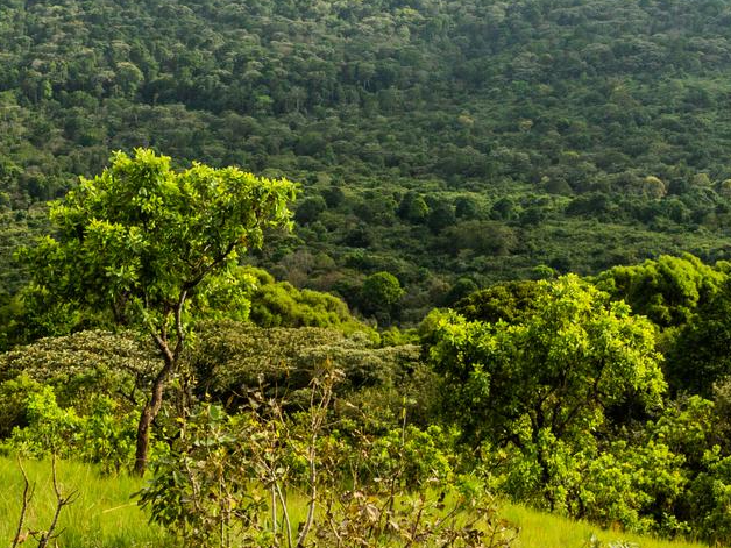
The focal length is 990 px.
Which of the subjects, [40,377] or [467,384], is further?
[40,377]

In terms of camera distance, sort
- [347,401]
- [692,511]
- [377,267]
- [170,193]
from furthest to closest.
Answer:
[377,267]
[692,511]
[170,193]
[347,401]

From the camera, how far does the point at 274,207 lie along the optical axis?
409 inches

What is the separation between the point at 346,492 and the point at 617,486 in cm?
1096

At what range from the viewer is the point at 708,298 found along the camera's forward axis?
33.0 meters

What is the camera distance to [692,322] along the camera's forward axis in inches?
1247

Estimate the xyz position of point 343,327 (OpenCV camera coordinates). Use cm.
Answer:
(-113, 239, 4462)

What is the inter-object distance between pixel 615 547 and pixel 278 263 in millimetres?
65750

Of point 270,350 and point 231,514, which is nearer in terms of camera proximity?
point 231,514

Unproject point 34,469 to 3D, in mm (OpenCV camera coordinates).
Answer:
(-2571, 1518, 7461)

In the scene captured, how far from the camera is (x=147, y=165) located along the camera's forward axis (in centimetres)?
1040

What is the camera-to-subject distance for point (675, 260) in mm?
34395

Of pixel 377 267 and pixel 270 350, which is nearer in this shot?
pixel 270 350

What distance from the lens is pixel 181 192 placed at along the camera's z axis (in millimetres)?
10179

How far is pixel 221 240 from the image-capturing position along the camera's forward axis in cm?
1038

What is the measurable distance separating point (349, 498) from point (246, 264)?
649 centimetres

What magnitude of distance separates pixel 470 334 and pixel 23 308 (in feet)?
31.9

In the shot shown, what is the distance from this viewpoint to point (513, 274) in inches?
2660

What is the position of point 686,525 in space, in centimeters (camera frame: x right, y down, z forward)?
(451, 361, 1518)

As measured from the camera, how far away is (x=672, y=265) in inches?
1321

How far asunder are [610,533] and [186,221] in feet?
16.6

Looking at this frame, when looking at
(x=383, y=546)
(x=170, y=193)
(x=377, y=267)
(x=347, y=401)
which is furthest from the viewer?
(x=377, y=267)

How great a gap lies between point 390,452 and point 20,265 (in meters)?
5.13
